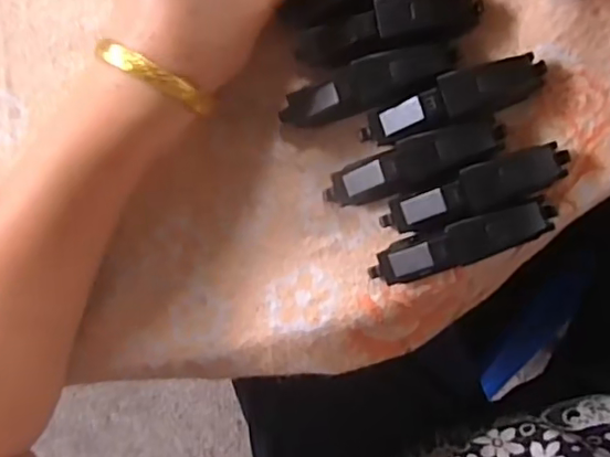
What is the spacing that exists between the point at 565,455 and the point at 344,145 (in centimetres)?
19.1

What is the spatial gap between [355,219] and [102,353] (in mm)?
140

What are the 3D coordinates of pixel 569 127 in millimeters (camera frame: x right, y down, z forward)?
(117, -45, 277)

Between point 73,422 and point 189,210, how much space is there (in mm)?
937

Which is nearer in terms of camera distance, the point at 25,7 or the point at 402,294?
the point at 402,294

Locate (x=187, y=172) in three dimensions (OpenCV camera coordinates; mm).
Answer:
(-58, -27, 307)

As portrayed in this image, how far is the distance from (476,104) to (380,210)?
0.063 meters

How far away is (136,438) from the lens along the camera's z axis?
1091 mm

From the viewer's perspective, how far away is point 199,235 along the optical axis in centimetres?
30.3

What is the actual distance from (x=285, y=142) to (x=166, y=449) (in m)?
0.913

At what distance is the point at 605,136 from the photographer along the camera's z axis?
0.902 feet

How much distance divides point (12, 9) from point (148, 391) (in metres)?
0.876

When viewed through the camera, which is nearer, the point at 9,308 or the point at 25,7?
the point at 9,308

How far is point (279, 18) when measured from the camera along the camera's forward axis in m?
0.292

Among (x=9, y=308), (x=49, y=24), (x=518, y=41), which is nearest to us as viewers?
(x=9, y=308)

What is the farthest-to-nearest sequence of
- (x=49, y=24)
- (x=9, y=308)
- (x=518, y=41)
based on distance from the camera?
(x=49, y=24) → (x=518, y=41) → (x=9, y=308)

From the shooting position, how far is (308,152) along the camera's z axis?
0.292 meters

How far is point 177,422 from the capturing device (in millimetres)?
1075

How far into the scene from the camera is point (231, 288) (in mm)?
298

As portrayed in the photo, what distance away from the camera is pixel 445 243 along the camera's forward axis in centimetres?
26.4

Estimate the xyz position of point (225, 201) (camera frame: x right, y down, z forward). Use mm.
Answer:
(-38, -13, 300)

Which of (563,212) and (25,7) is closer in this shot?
(563,212)

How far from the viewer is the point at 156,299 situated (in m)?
0.302
